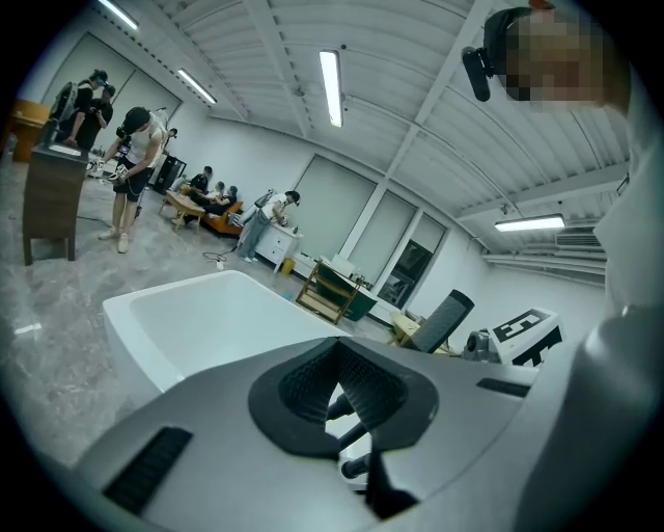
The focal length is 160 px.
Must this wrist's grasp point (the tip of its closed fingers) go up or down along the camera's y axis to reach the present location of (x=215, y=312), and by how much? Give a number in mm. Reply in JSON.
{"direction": "down", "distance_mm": 192}

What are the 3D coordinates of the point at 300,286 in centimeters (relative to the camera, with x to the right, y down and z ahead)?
(-61.3, 39.5, 277.9)

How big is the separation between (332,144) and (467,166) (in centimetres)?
241.1

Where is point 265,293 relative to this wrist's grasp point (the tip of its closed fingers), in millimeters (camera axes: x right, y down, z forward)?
(-407, 115, 745)

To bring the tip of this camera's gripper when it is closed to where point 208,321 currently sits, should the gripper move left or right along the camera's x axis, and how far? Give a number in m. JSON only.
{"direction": "left", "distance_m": 0.624}

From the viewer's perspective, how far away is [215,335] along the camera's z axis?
2.180ft

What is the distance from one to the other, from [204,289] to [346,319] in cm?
220.0

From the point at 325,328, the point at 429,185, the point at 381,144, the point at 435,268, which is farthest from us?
the point at 435,268

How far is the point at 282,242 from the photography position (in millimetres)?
2629

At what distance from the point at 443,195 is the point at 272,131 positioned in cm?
400.0

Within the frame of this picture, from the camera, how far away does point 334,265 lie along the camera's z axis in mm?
2088

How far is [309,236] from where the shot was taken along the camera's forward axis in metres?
3.193

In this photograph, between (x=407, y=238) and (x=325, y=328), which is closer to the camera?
(x=325, y=328)

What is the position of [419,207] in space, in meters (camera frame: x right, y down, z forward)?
(1.768, -1.185, 2.916)

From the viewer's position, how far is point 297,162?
299.8cm

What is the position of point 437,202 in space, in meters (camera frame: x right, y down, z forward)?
(2.037, -1.235, 2.663)

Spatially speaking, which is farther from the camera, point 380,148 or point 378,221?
point 378,221

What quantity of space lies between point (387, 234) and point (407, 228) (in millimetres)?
449

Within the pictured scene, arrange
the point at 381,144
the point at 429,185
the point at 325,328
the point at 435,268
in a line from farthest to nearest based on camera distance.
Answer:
1. the point at 435,268
2. the point at 429,185
3. the point at 381,144
4. the point at 325,328

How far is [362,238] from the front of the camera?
314.0cm

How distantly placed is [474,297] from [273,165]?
216.45 inches

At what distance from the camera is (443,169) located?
1.942m

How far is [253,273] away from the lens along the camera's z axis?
7.169ft

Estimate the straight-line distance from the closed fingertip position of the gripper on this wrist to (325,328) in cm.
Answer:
81.3

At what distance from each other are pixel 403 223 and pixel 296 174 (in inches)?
98.08

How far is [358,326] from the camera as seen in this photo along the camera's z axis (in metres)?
2.486

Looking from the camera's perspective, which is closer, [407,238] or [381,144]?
[381,144]
